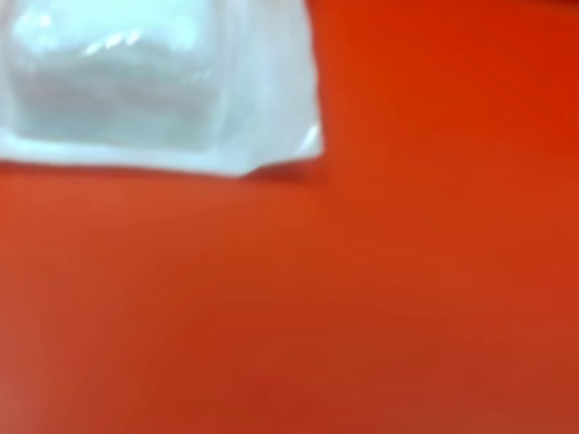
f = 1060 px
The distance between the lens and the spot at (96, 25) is 0.23 meters.
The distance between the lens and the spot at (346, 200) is 0.24 meters.
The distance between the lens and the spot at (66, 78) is 0.23 meters.
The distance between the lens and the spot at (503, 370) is 0.22 meters.
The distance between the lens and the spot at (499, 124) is 0.26 meters.
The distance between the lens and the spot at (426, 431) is 0.21 meters.
